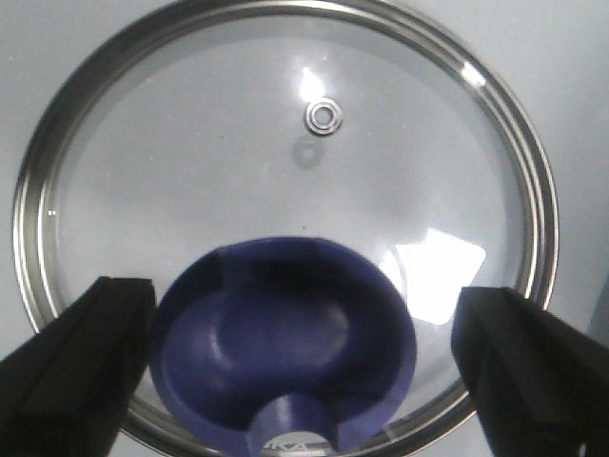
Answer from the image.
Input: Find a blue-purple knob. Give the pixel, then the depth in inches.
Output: (x=284, y=333), 4.5 inches
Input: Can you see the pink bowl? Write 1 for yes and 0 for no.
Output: 0
